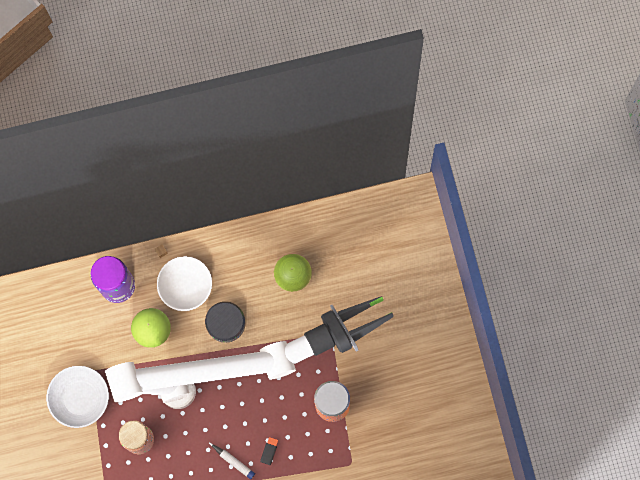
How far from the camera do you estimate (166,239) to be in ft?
11.571

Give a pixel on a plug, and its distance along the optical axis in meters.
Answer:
(269, 451), 3.412 meters

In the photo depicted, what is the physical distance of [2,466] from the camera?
11.250ft

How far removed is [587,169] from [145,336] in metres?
1.608

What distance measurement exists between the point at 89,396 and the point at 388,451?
645mm

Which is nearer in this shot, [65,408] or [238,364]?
[238,364]

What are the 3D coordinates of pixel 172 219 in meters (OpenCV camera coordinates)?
(-0.384, -0.053, 4.226)

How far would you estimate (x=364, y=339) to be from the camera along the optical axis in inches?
136.72

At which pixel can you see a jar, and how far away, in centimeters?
(136,437), 332.3 centimeters

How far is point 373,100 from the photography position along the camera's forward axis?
3630mm

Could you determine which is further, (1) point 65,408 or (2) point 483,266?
(2) point 483,266

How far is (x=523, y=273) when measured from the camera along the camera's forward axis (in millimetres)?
4447

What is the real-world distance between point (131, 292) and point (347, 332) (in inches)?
20.19

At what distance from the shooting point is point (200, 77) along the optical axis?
180.43 inches

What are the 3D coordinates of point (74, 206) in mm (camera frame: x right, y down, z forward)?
(-586, -80, 3877)

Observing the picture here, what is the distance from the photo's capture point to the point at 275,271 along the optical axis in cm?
345.1

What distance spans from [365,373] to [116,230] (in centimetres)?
101.3

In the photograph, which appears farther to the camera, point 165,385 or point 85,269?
point 85,269

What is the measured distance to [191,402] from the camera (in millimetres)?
3441
